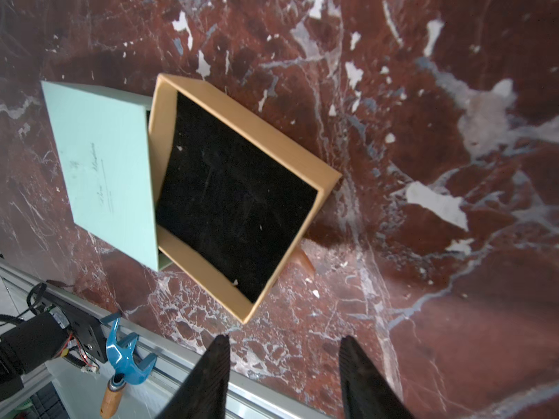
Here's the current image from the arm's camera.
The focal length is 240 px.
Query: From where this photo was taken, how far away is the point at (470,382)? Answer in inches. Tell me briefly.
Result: The point at (470,382) lies at roughly 4.5 in from the camera.
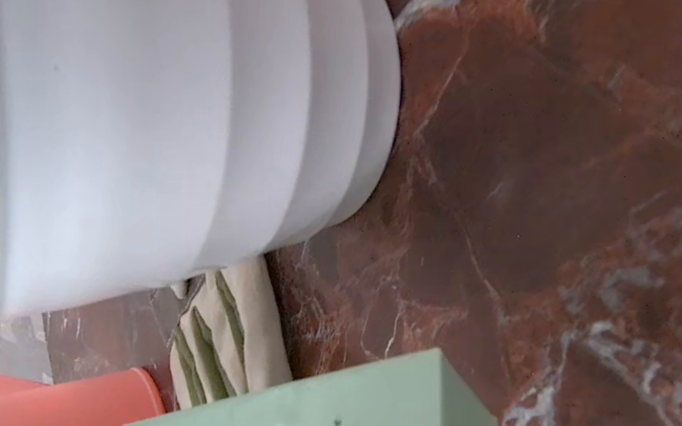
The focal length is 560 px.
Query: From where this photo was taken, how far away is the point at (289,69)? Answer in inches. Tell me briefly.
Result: The point at (289,69) lies at roughly 5.9 in from the camera.
